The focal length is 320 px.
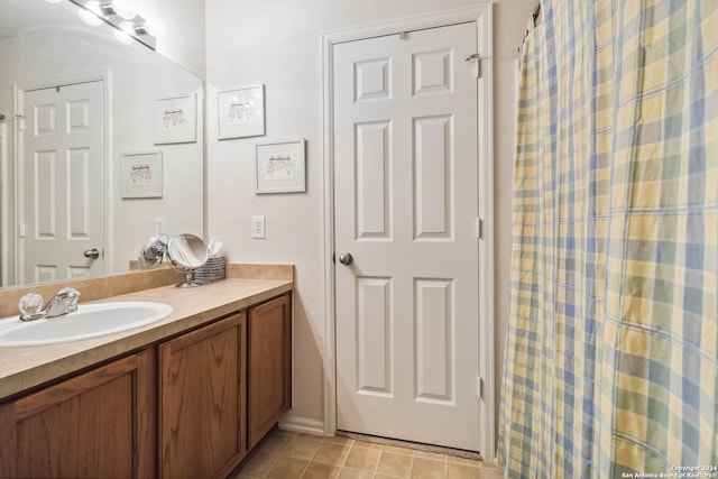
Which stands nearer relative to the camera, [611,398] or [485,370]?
[611,398]

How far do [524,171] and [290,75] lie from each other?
1.33m

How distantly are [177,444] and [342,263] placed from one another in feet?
3.31

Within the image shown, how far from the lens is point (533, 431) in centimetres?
123

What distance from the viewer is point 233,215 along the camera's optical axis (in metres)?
1.93

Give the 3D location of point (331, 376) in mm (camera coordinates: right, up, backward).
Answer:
(-151, -750, -1777)

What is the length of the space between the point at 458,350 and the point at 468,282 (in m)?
0.35

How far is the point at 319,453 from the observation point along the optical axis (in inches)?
63.8

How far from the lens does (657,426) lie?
564 millimetres

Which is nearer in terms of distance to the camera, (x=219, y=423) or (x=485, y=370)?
(x=219, y=423)

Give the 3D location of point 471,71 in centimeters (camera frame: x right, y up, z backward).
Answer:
(54, 81, -157)

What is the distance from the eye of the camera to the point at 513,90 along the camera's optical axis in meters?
1.53

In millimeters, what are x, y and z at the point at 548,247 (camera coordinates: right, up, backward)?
(651, -27, -1117)

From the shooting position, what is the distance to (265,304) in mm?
1569

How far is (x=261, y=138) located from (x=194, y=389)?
133 centimetres

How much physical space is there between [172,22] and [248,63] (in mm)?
429

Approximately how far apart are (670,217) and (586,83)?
45 centimetres

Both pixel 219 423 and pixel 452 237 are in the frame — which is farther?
pixel 452 237

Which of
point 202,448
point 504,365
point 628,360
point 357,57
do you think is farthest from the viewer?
point 357,57

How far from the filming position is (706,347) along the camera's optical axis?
456mm

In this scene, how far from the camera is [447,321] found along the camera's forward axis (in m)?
1.63

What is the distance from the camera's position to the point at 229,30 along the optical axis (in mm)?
1915

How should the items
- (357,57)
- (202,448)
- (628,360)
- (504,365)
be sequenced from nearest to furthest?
(628,360)
(202,448)
(504,365)
(357,57)
